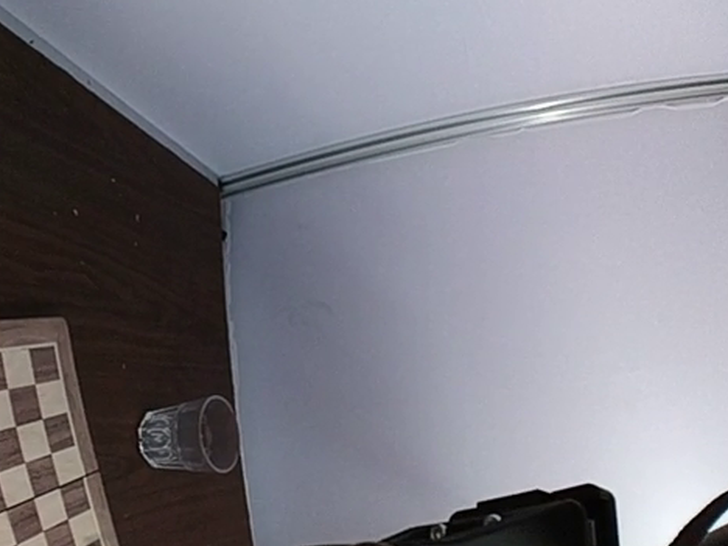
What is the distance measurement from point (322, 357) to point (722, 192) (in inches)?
27.23

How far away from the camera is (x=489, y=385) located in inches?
28.38

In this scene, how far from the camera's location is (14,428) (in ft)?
1.09

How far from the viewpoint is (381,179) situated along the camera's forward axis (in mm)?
844

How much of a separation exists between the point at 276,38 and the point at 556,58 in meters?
0.39

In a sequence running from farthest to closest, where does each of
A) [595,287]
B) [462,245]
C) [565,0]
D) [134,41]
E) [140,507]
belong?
[462,245]
[595,287]
[565,0]
[134,41]
[140,507]

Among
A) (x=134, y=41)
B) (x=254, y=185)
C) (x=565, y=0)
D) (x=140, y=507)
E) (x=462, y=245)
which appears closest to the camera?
(x=140, y=507)

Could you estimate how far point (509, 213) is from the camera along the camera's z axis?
775mm

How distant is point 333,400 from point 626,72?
27.02 inches

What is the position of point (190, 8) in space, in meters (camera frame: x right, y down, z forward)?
(-0.186, -0.288, 0.499)

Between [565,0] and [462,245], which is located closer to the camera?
[565,0]

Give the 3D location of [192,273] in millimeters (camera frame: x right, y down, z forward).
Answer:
(-239, -1, 704)

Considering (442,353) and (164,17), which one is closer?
(164,17)

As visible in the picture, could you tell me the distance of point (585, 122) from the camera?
30.72 inches

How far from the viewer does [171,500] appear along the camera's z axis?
538 mm

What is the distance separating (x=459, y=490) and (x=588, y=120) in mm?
612

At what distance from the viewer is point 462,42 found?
630 mm

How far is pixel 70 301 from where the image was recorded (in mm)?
461

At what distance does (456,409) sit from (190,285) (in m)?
0.41

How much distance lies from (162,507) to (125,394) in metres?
0.14

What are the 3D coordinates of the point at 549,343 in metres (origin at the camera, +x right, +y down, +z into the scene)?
(0.266, 0.098, 0.714)

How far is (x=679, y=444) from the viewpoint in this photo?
62.8 cm

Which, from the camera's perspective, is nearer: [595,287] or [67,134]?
[67,134]
